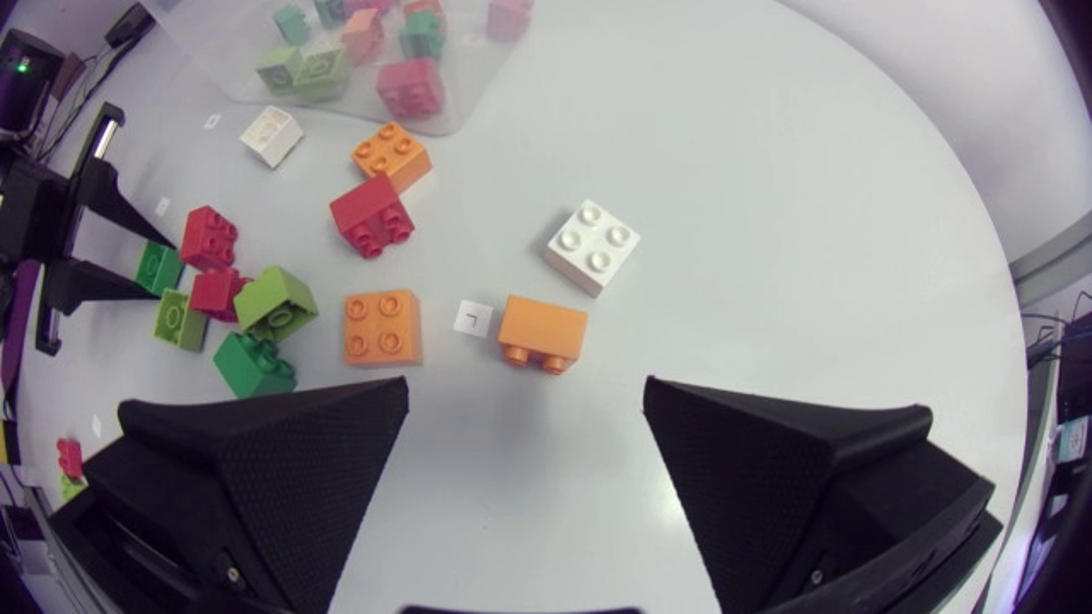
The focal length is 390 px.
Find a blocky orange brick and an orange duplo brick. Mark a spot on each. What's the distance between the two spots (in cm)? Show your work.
Blocky orange brick: pixel (393, 154), depth ≈ 18.4 cm
Orange duplo brick: pixel (543, 326), depth ≈ 14.7 cm
Gap across the image ≈ 11.3 cm
Depth gap = 18.4 - 14.7 = 3.7 cm
Distance = √(gap across the image² + depth gap²) = √(11.3² + 3.7²) = 11.9 cm
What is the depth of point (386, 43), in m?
0.14
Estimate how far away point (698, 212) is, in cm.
19.8
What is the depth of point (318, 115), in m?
0.22
